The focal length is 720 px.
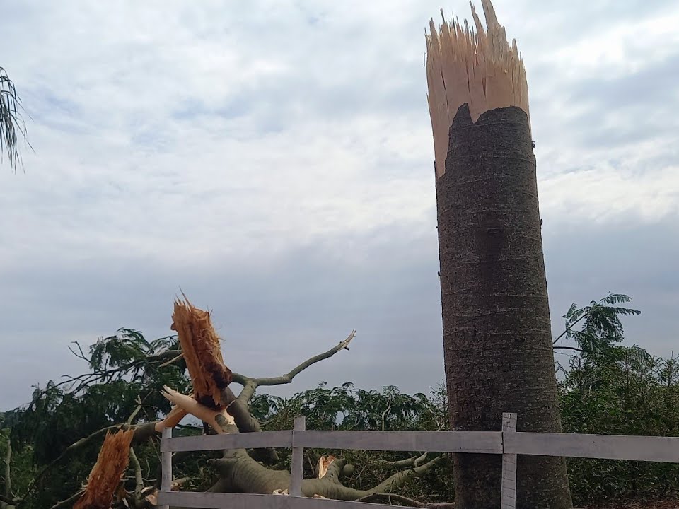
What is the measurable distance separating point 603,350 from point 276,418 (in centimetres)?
496

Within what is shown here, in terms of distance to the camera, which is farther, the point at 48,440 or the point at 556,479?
the point at 48,440

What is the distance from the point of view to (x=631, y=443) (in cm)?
376

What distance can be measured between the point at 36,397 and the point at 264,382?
3131mm

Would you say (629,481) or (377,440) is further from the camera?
(629,481)

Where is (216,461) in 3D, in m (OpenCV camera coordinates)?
(-1.39, 2.33, 8.25)

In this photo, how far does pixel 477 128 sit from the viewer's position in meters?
5.10

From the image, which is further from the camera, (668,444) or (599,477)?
(599,477)

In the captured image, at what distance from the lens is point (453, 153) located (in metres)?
5.14

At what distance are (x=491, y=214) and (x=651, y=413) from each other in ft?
13.9

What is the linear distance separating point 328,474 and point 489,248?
13.8 ft

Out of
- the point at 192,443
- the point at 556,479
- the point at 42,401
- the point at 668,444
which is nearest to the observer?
the point at 668,444

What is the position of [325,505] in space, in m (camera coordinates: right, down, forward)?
(-0.10, 1.72, 4.96)

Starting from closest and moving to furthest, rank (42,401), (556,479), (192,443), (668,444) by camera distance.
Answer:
(668,444), (556,479), (192,443), (42,401)

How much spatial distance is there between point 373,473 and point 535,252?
4943 mm

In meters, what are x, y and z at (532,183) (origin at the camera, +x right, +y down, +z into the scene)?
(1.38, -0.51, 5.10)

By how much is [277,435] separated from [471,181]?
99.4 inches

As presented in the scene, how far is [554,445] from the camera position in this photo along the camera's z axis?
3987 mm

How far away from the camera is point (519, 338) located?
15.3 ft

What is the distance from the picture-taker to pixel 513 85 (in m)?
5.26

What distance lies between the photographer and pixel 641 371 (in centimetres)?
831

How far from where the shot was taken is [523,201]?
4949 millimetres

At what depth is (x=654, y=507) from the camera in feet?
23.5
